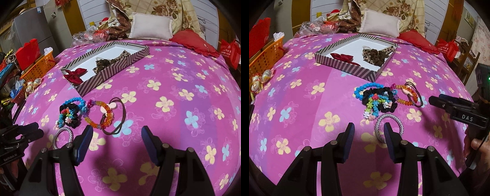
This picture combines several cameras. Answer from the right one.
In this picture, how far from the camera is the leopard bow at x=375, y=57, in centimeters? 27.4 cm
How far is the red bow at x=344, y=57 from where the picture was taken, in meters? 0.238 m
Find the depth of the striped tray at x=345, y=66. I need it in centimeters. 22.7 cm
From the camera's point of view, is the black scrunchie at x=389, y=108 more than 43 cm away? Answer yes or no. No
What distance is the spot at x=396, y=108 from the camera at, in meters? 0.199 m
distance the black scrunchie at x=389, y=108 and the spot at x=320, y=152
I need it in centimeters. 14.4 cm
